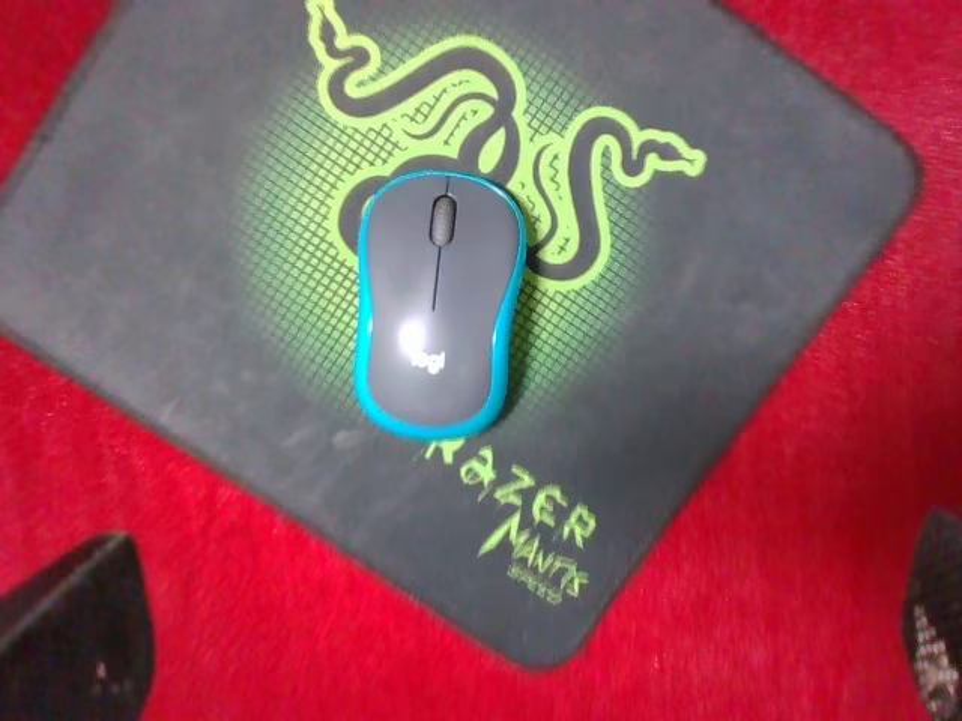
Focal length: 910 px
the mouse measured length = 4 inches
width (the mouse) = 2 inches
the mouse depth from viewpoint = 12 inches
